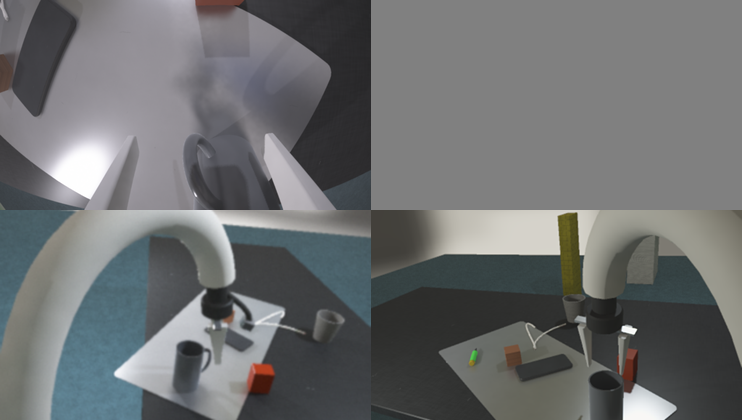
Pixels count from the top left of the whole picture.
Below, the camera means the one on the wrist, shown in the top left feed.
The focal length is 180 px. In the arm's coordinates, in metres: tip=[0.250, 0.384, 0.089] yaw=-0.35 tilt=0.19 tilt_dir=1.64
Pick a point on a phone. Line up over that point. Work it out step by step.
Phone: at (41, 53)
Where the gripper would land: (200, 101)
Error right in the picture ≈ -0.190 m
Error up in the picture ≈ 0.059 m
Picture right, in the arm's axes = (cos(yaw), sin(yaw)) = (cos(-0.35), sin(-0.35)) = (0.939, -0.343)
Picture up, in the arm's axes = (-sin(yaw), cos(yaw)) = (0.343, 0.939)
Move = error right × picture right + error up × picture up = -0.190 × (0.939, -0.343) + 0.059 × (0.343, 0.939) = (-0.158, 0.121) m
Target = tip + move = (0.250, 0.384) + (-0.158, 0.121) = (0.092, 0.505) m
Length of the move = √((-0.158)² + 0.121²) = 0.199 m
Already lined up (within 0.02 m)? 0.199 ≥ 0.02, so no
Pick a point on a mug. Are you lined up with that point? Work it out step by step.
Mug: at (226, 174)
Where the gripper would land: (200, 101)
Error right in the picture ≈ 0.020 m
Error up in the picture ≈ -0.038 m
Picture right, in the arm's axes = (cos(yaw), sin(yaw)) = (cos(-0.35), sin(-0.35)) = (0.939, -0.343)
Picture up, in the arm's axes = (-sin(yaw), cos(yaw)) = (0.343, 0.939)
Move = error right × picture right + error up × picture up = 0.020 × (0.939, -0.343) + (-0.038) × (0.343, 0.939) = (0.006, -0.043) m
Target = tip + move = (0.250, 0.384) + (0.006, -0.043) = (0.256, 0.341) m
Length of the move = √(0.006² + (-0.043)²) = 0.043 m
Lined up (within 0.02 m)? 0.043 ≥ 0.02, so no
